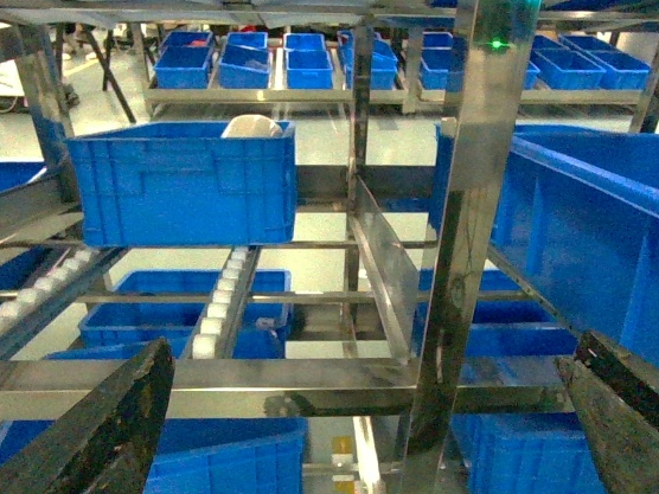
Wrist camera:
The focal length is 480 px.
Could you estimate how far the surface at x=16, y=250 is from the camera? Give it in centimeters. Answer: about 86 cm
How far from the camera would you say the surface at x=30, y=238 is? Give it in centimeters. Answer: about 89 cm
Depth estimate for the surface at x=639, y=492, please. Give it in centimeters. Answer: about 8 cm
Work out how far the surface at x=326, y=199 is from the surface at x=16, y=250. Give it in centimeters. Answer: about 61 cm
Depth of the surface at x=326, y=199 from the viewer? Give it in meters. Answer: about 1.10 m
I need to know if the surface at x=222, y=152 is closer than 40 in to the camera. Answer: yes
